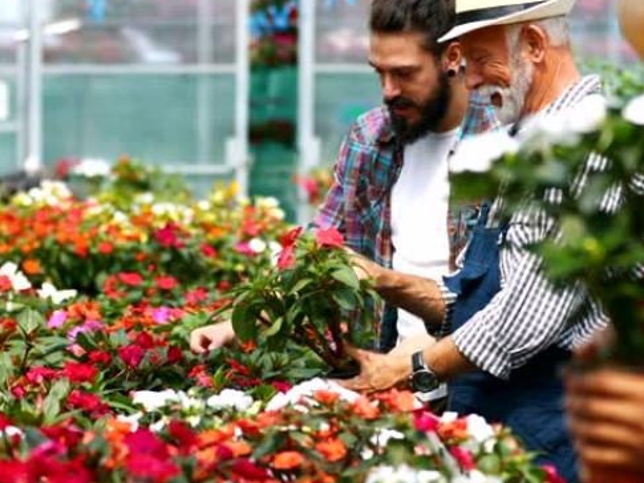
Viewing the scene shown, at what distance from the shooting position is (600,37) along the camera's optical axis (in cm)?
1320

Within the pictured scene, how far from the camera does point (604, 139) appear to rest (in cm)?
227

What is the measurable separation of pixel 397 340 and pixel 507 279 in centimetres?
110

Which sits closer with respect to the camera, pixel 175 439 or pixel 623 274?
pixel 623 274

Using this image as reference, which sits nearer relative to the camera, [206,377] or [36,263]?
[206,377]

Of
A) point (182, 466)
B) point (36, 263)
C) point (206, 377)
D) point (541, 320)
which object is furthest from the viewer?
point (36, 263)

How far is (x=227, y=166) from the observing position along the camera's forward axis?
1317 cm

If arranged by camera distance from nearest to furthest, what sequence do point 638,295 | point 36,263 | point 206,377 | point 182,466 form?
point 638,295 < point 182,466 < point 206,377 < point 36,263

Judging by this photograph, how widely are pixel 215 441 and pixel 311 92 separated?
9.84m

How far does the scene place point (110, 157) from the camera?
13.1m

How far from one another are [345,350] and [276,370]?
0.82 ft

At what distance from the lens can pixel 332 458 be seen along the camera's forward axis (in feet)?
10.5

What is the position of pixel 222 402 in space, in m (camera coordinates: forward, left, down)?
(3.80, 0.18, 0.30)

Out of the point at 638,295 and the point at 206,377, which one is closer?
the point at 638,295

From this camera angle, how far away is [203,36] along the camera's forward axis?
13232mm

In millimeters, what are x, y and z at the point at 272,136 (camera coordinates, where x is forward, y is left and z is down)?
(13155, 314, -675)

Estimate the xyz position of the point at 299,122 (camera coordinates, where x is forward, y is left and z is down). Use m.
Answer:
(13.03, 0.14, -0.75)

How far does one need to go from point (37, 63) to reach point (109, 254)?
5.95 metres

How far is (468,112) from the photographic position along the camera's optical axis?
4.88 metres

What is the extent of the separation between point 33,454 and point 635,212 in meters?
1.09

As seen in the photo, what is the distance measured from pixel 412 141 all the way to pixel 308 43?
7902mm

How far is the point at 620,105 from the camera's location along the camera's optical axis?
2.34 m

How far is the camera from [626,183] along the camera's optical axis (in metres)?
2.31
